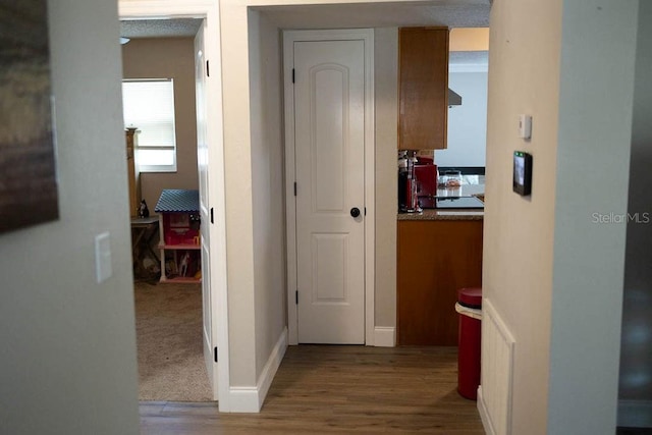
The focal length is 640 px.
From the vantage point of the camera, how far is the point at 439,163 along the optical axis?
10.6 meters

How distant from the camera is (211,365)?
381cm

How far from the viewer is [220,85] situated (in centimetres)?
338

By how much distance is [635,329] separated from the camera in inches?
128

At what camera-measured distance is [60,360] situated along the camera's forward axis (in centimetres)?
135

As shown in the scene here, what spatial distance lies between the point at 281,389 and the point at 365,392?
501mm

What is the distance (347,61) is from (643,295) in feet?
7.83

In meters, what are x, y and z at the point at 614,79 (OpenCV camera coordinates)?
(0.86, -0.41, 1.92)

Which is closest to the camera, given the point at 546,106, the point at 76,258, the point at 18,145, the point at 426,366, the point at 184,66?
the point at 18,145

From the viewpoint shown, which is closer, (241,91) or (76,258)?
(76,258)

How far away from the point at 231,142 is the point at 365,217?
4.69 ft

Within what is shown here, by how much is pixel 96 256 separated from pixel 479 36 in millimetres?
6114

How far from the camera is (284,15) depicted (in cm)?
381

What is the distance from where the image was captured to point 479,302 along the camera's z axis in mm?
3678

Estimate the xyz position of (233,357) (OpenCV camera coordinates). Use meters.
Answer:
(-0.51, 0.77, 3.55)

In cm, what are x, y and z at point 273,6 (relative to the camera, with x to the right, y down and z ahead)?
(-28, -113, 345)

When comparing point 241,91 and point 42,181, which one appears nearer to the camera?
point 42,181

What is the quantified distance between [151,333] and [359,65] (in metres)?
2.59

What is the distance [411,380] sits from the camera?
399 centimetres

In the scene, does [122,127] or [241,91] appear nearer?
[122,127]

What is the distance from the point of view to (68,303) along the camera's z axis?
4.55ft

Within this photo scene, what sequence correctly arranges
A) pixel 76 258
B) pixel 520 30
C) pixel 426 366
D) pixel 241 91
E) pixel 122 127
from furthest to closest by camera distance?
pixel 426 366
pixel 241 91
pixel 520 30
pixel 122 127
pixel 76 258

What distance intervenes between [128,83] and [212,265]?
4111 mm
